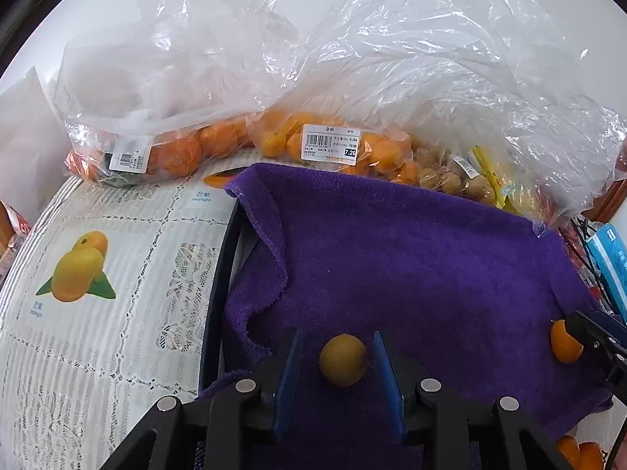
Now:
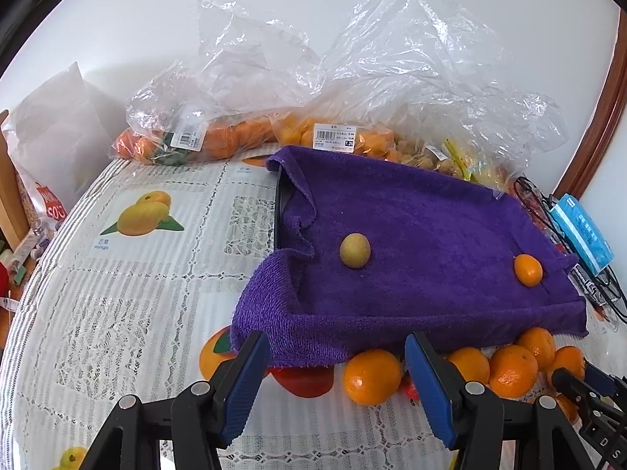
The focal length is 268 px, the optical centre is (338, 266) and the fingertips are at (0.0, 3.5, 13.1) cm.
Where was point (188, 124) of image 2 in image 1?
[130, 139]
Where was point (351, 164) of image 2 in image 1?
[349, 191]
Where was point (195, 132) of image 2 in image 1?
[137, 150]
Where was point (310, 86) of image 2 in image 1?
[282, 74]
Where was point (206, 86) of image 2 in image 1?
[151, 85]
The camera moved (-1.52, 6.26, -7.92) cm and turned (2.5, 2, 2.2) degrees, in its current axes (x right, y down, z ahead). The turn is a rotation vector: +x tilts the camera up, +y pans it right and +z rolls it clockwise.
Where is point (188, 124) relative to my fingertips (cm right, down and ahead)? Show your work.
Match in image 1: (130, 139)
Lens distortion: too large to triangulate
Depth by eye ≈ 22.3 cm
Right of the camera ≈ -16.0 cm
Down from the camera ≈ -15.3 cm
Offset = (right, down, depth) − fingertips = (-16.0, -15.3, 22.3) − (0.0, 3.5, 13.1) = (-16.0, -18.8, 9.2) cm
Between the fingers? no
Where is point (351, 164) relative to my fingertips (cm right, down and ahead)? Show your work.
Match in image 1: (349, 191)
Lens distortion: too large to triangulate
Depth by eye ≈ 27.8 cm
Right of the camera ≈ 1.5 cm
Down from the camera ≈ -11.2 cm
Offset = (right, down, depth) − fingertips = (1.5, -11.2, 27.8) − (0.0, 3.5, 13.1) = (1.5, -14.7, 14.7) cm
Between the fingers? no
